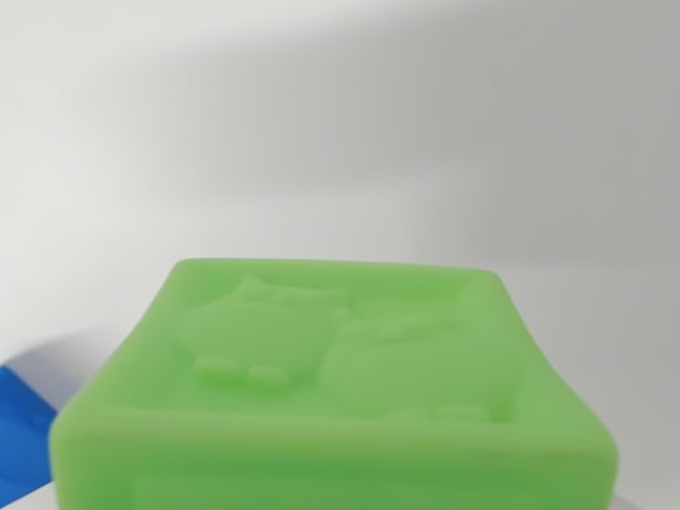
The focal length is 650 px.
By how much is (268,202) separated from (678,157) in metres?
0.124

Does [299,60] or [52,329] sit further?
[52,329]

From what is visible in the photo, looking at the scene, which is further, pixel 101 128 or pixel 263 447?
pixel 101 128

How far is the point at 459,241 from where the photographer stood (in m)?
0.206

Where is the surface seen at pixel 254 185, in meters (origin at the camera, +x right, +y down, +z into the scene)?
(-0.026, -0.021, 0.202)

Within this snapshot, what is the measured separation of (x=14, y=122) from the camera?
0.649ft

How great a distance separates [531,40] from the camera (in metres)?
0.189

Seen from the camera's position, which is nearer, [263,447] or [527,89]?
[263,447]

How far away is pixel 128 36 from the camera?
7.51 inches

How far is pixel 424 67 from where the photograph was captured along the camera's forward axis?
0.629 ft

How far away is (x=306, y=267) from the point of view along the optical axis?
100mm

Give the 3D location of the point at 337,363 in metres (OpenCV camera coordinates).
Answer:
(0.000, 0.013, 0.079)

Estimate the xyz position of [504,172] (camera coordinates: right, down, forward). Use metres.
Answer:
(0.050, -0.025, 0.200)

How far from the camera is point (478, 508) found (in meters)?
0.069

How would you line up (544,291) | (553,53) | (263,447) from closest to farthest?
(263,447) → (553,53) → (544,291)

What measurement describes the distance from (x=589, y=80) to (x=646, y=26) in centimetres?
2.0

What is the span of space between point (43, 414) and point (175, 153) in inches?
3.89

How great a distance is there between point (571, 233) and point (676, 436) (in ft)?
0.273

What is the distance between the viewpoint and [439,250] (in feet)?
0.679

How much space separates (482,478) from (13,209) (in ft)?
0.604

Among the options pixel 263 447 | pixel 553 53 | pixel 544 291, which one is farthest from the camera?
pixel 544 291

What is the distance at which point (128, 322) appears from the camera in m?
0.215
